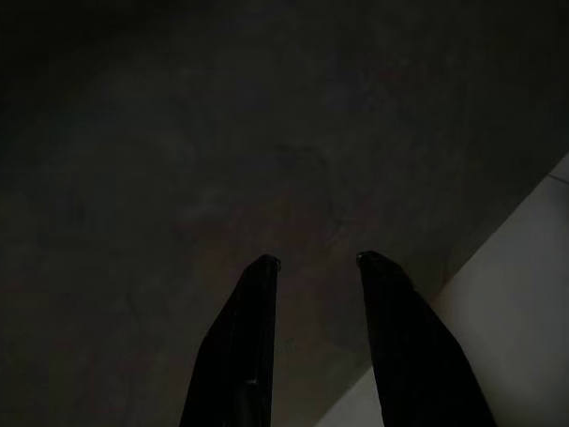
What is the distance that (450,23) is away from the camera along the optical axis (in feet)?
0.860

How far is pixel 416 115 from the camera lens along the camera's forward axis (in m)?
0.299

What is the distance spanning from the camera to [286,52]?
18.7 centimetres

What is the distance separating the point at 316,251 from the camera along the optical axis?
0.312 m

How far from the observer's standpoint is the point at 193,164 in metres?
0.188

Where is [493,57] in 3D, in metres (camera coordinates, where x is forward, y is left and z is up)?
(0.330, -0.184, 0.137)

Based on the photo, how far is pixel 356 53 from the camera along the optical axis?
0.219 m

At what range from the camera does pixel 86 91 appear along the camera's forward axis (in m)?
0.140

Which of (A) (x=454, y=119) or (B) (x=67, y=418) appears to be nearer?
(B) (x=67, y=418)

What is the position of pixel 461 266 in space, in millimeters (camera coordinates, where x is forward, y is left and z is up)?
(729, -344, -102)

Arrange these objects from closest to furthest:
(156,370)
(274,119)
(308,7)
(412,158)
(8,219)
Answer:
(8,219)
(308,7)
(274,119)
(156,370)
(412,158)

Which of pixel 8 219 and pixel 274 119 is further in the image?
pixel 274 119

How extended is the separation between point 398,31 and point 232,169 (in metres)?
0.134

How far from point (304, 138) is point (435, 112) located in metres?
0.149

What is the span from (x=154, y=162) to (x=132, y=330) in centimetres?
10.9

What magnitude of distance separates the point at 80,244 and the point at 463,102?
32.4 cm

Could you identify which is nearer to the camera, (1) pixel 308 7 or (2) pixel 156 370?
(1) pixel 308 7

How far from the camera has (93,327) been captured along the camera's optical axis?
202mm

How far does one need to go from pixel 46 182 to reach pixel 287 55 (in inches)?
4.79

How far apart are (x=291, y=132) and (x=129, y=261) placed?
11.2 centimetres

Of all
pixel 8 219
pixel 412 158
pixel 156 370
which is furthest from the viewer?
pixel 412 158

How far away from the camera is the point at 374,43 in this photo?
224 mm

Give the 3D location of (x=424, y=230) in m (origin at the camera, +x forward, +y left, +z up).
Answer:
(0.456, -0.169, -0.020)
